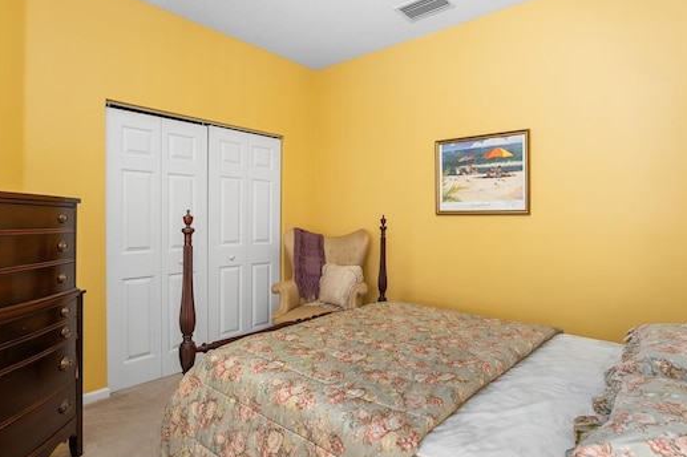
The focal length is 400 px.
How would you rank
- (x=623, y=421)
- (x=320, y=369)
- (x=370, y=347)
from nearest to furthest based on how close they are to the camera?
(x=623, y=421), (x=320, y=369), (x=370, y=347)

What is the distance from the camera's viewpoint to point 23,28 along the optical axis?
2.66 m

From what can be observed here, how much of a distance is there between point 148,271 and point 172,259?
0.20m

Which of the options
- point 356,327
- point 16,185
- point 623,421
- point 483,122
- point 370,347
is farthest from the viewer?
point 483,122

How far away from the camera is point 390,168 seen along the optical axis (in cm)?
379

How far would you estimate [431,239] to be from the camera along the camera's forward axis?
351cm

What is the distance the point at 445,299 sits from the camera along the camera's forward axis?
11.2ft

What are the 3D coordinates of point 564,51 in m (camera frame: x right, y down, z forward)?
(1.57, -1.26, 2.73)

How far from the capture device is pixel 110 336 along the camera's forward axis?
10.1 ft

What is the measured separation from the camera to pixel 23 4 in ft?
8.72

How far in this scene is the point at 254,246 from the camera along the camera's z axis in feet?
13.1

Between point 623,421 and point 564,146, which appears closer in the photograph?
point 623,421

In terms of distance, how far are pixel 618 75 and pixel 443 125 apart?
131 cm

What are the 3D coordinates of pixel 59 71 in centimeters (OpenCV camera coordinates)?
(-188, -105, 281)

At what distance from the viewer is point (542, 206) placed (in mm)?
2865

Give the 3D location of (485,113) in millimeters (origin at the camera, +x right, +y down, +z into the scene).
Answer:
(1149, -924, 3144)

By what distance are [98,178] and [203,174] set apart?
80cm

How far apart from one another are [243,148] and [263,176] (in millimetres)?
328

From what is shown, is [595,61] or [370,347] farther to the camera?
[595,61]

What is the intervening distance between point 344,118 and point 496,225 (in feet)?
6.35

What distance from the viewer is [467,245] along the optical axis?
10.8 ft

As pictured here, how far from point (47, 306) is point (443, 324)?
1923 mm

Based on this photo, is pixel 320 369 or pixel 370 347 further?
pixel 370 347
